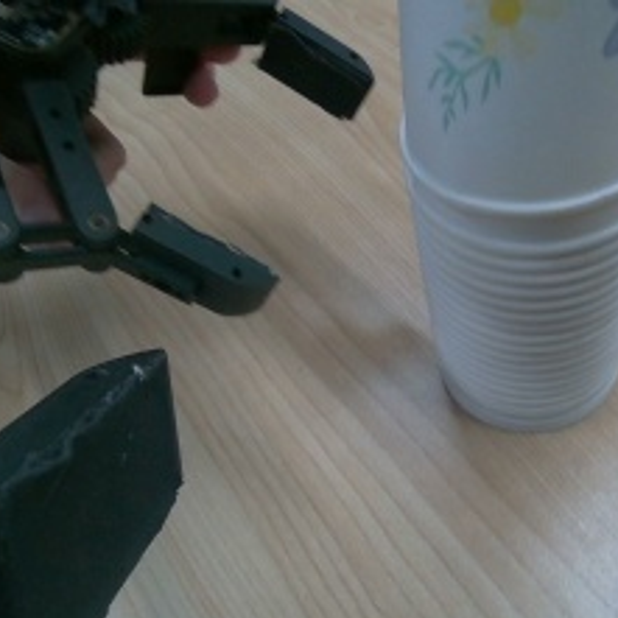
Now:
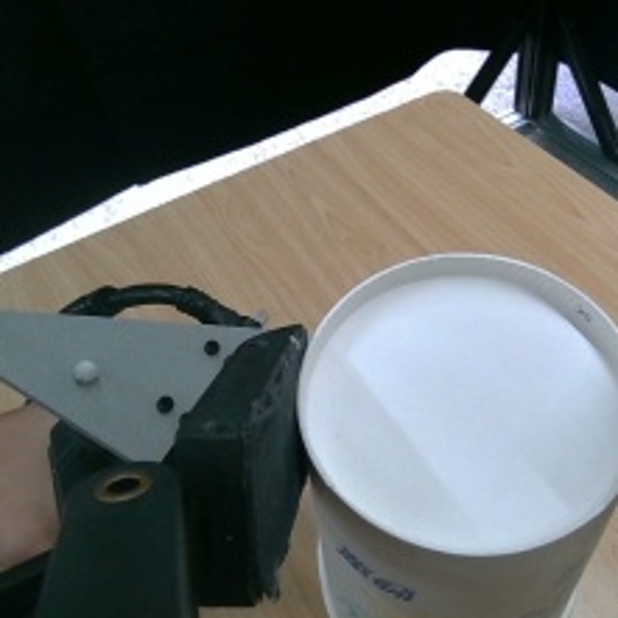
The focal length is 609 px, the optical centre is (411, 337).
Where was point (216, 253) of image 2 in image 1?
hidden
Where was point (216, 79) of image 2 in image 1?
out of view
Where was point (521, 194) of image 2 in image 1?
out of view
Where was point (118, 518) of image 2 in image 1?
on the gripper
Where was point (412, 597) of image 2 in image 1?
moved
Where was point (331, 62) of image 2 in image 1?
out of view
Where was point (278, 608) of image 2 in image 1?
[313, 344]
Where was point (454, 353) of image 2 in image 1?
out of view
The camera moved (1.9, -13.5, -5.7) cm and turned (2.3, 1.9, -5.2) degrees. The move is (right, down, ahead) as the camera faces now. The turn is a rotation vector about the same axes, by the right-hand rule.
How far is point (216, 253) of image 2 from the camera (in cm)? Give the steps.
In image 1: hidden, so can't triangulate
Depth by eye ≈ 49.8 cm
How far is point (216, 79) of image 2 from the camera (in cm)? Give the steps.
In image 1: out of view, so can't triangulate
Depth by eye ≈ 123.8 cm
